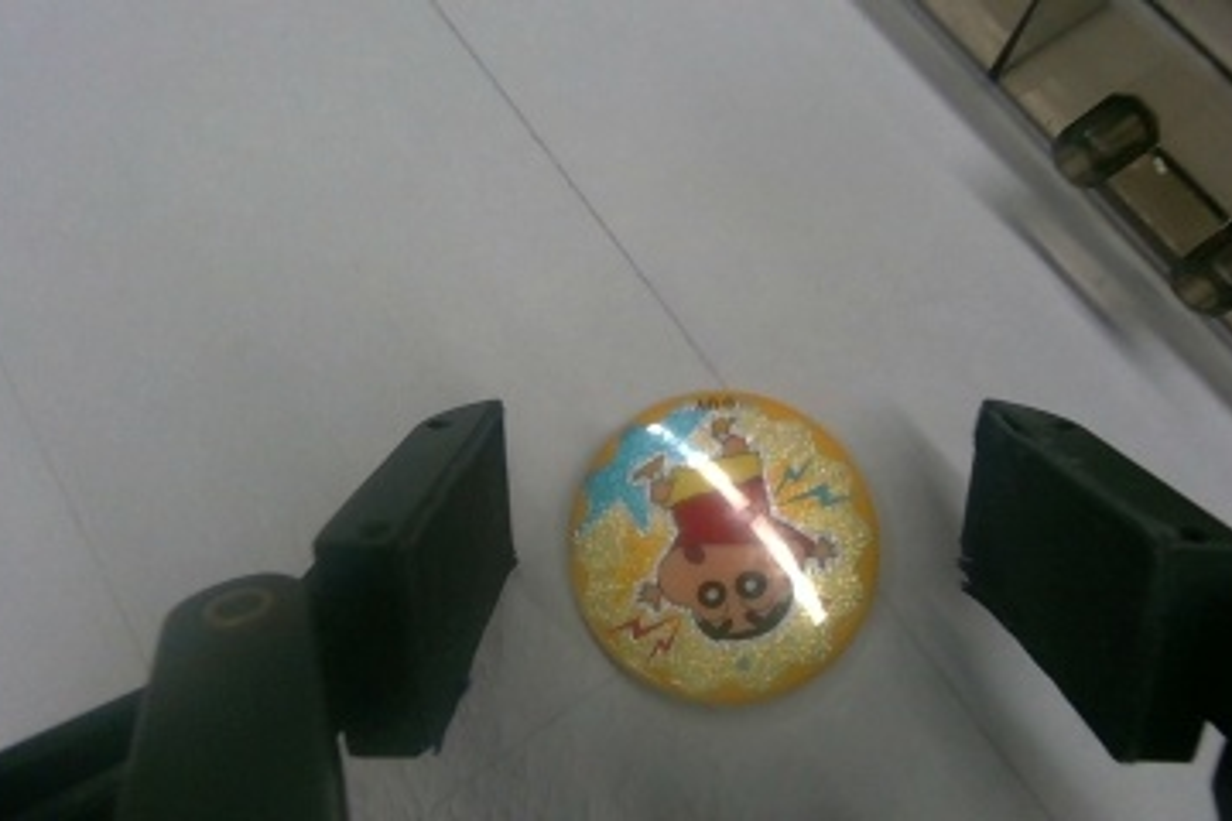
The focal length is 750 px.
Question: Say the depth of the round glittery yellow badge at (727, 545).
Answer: 10.4 cm

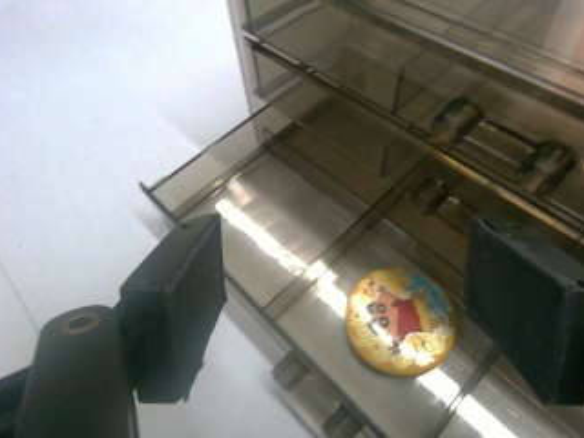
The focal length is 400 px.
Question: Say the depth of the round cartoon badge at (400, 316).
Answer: 15.6 cm

